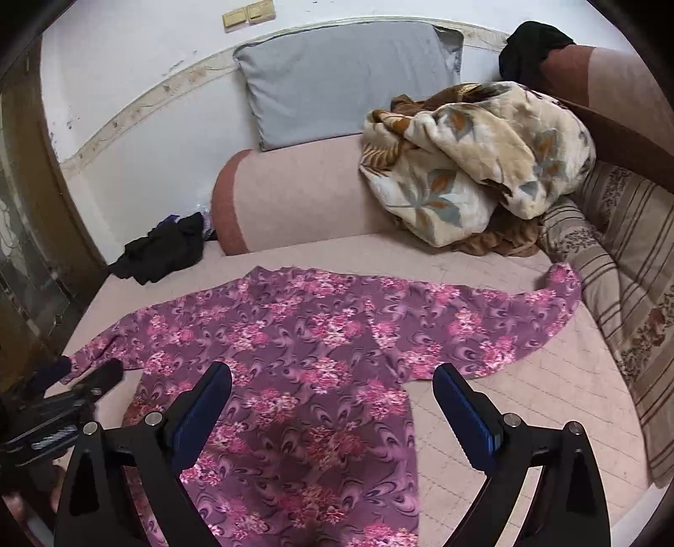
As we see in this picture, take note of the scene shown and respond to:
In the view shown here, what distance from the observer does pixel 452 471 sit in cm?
19.8

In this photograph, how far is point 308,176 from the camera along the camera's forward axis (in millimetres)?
557

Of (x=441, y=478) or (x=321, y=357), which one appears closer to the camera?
(x=441, y=478)

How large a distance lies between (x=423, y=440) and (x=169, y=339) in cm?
44.4

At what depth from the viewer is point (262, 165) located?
586 mm

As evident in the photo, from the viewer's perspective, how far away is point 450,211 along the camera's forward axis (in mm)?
413

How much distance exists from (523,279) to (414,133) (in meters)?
0.332

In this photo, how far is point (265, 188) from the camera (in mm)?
573

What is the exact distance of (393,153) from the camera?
46.3 centimetres

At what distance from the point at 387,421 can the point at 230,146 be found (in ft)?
2.821

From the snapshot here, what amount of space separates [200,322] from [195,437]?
404 millimetres

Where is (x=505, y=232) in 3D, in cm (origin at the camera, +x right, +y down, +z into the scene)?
(33.5, -10.7, 41.0)

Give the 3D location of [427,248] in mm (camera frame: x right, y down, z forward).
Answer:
(193, -80, 493)

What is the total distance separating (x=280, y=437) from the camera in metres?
0.257

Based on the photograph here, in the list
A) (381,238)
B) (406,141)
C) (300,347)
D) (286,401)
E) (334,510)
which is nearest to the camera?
(334,510)

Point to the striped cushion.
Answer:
(624, 295)

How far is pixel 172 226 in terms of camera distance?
592 mm

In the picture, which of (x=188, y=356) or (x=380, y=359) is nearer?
(x=380, y=359)
